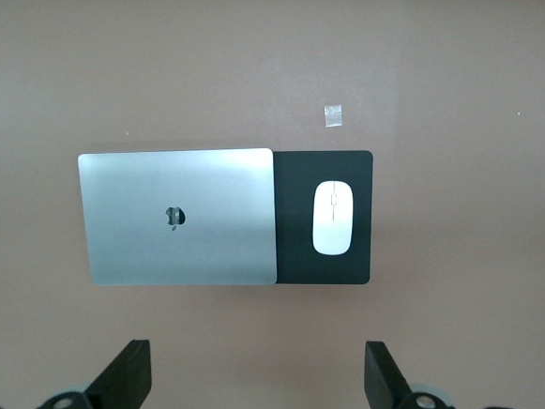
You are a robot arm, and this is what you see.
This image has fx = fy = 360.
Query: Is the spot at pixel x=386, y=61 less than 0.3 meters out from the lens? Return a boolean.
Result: False
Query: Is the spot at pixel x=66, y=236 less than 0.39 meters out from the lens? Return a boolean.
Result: False
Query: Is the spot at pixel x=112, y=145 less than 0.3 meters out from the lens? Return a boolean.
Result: False
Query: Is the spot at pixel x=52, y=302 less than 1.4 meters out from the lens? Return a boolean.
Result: True
